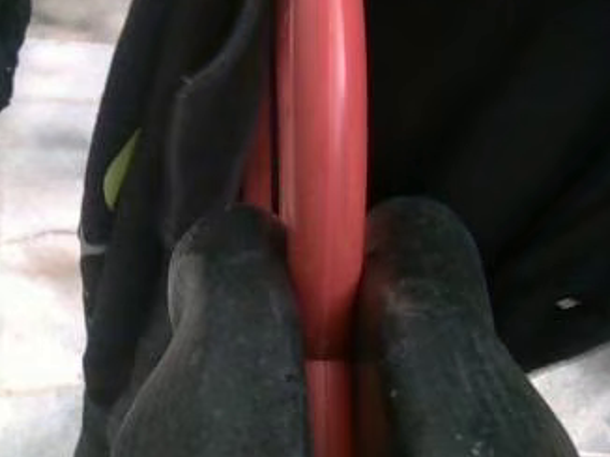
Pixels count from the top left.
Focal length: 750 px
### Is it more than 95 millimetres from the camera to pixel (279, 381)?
no

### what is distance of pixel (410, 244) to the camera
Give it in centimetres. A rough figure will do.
8

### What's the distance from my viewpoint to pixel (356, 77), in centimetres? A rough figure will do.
8

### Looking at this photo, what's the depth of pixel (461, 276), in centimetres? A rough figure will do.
8

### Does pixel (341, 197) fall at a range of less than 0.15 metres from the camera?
yes

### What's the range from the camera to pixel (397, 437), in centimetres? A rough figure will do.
6

